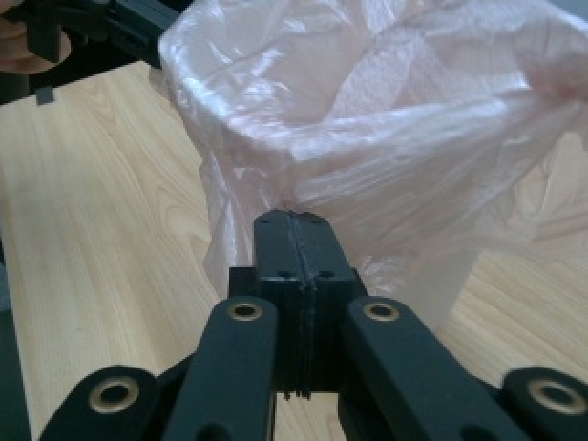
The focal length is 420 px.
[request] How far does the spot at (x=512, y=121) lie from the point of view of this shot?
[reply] 10.3 centimeters
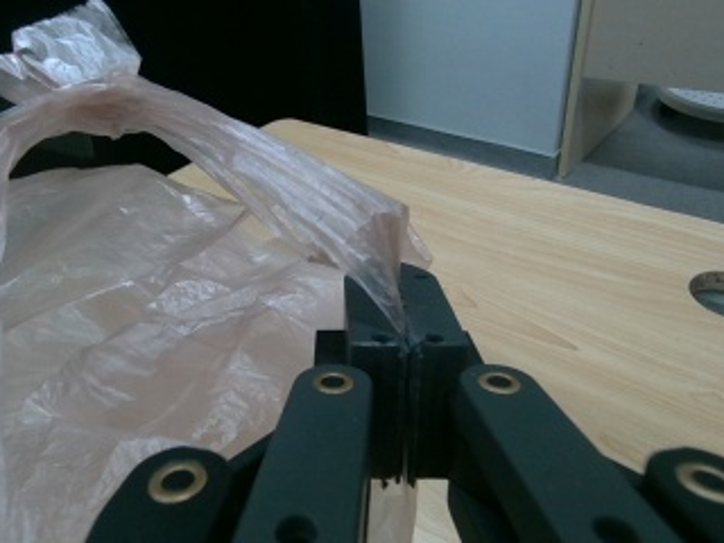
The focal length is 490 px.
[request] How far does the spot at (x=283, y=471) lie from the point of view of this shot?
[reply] 5.4 centimeters
